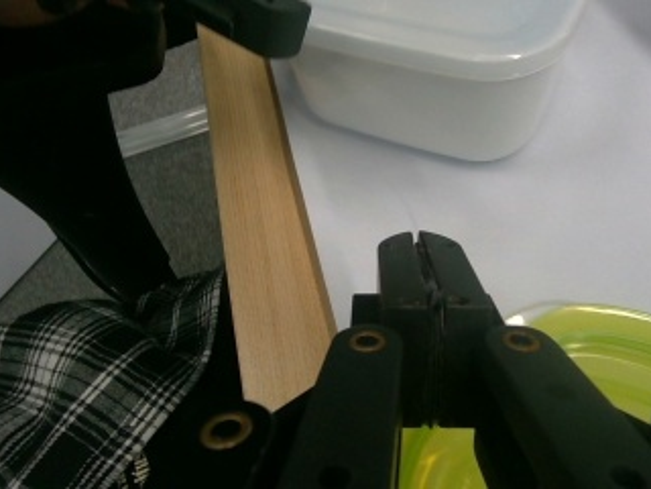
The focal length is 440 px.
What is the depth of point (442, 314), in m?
0.078
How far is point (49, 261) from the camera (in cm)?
104.7
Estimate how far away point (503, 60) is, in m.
0.144
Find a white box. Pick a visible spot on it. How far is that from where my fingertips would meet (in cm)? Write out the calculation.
Where the fingertips would meet: at (412, 269), depth ≈ 11.2 cm
White box: at (424, 74), depth ≈ 16.3 cm
Forward = object depth − fingertip depth = 16.3 − 11.2 = 5.1 cm
Right of the fingertips ≈ 0.8 cm
Down from the fingertips ≈ -6.9 cm
Distance = √(forward² + right² + down²) = √(5.1² + 0.8² + (-6.9)²) = 8.6 cm
